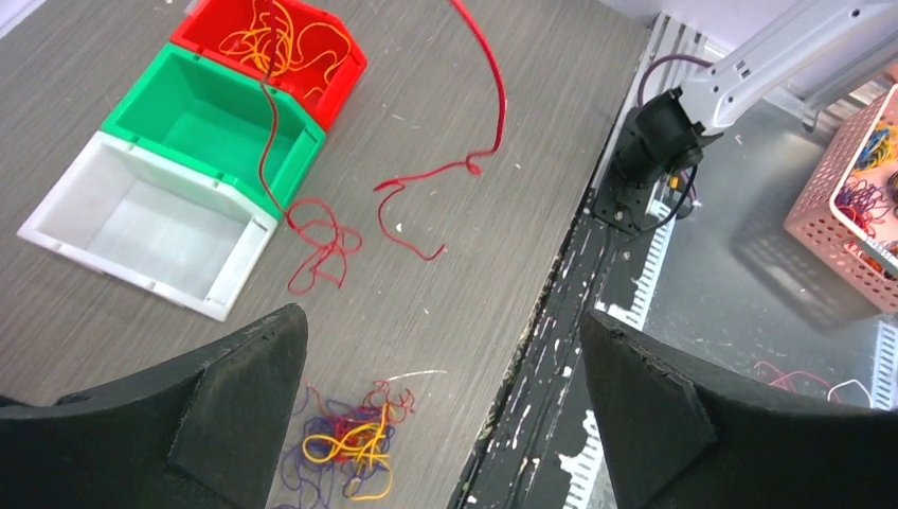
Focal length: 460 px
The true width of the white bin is 12.1cm.
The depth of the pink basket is 62.8cm.
